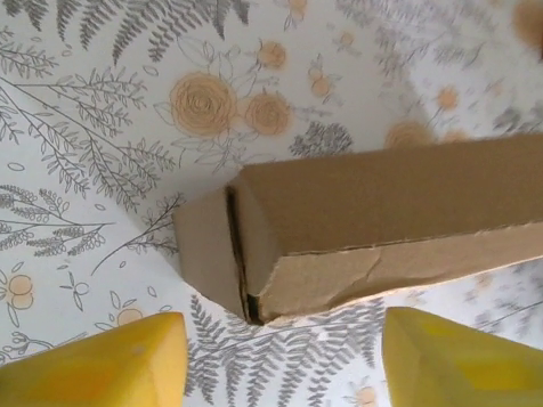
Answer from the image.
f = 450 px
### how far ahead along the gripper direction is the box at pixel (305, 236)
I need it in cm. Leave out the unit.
1.8

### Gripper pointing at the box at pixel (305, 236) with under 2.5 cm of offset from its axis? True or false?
true

